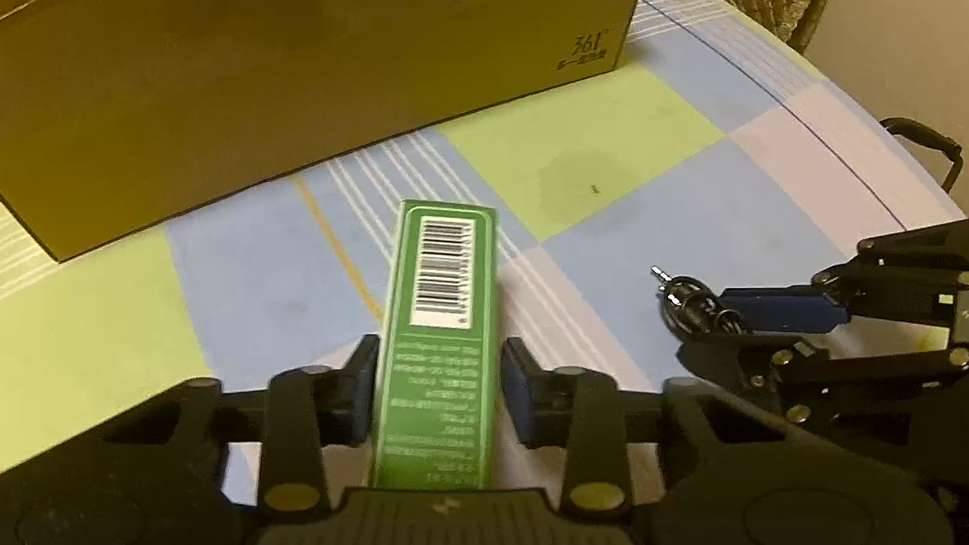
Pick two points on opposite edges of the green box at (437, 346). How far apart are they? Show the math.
Physical size ≈ 2.9 cm
Edges: (382, 343), (497, 351)
Size in the image = √((497 − 382)² + (351 − 343)²) = 115 px
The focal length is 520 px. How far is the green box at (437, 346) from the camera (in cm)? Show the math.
Depth = focal length × physical size ÷ size in the image = 520 × 2.9 ÷ 115 = 13.1 cm
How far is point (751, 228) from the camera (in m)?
0.23
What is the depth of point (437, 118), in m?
0.26
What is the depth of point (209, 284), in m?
0.20
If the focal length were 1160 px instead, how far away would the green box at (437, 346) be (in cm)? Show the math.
Depth = focal length × physical size ÷ size in the image = 1160 × 2.9 ÷ 115 = 29.3 cm
